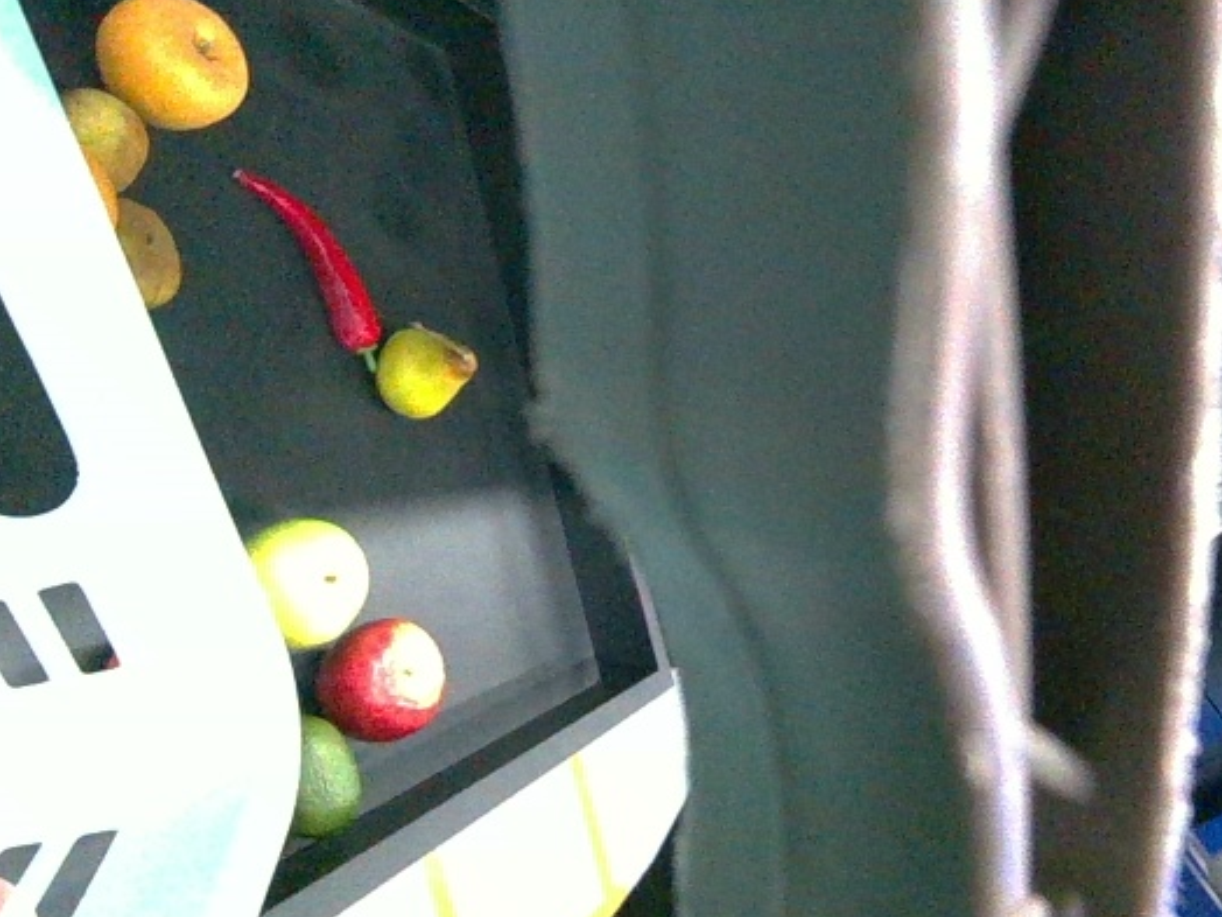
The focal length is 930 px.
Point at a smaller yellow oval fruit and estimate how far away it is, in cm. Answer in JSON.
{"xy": [423, 372], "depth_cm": 72.1}
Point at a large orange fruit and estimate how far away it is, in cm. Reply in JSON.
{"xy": [169, 54], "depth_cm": 55.6}
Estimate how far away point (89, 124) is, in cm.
51.6
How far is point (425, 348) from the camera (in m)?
0.725
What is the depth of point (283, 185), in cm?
68.6
